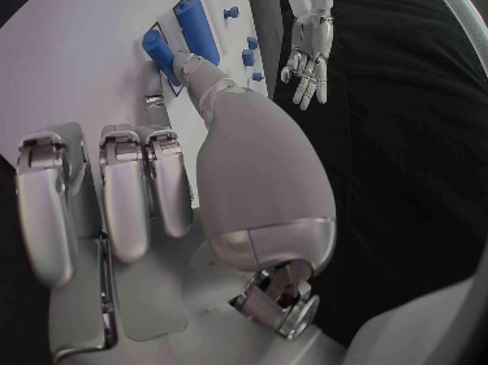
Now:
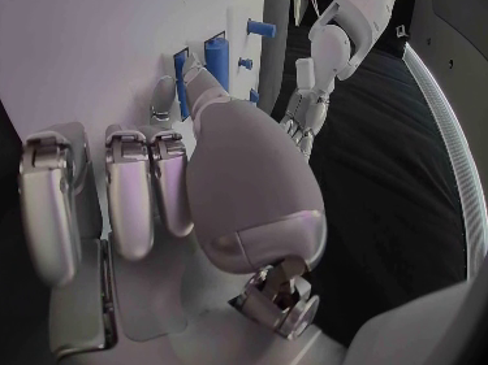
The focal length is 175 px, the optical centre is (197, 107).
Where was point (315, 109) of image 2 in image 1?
[320, 31]
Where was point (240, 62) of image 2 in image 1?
[225, 15]
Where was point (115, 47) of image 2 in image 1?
[87, 51]
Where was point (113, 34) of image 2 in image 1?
[82, 40]
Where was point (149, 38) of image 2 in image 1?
[117, 27]
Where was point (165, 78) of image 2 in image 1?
[146, 57]
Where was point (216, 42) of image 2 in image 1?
[186, 3]
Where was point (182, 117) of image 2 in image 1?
[175, 91]
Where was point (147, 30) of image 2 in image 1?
[114, 21]
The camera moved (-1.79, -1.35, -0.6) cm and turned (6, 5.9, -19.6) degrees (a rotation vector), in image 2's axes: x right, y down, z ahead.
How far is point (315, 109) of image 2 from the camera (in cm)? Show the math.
Match in image 1: (320, 31)
Lens distortion: too large to triangulate
Depth by eye ≈ 33.7 cm
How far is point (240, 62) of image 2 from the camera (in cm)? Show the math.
Match in image 1: (225, 15)
Lens distortion: too large to triangulate
Depth by eye ≈ 24.8 cm
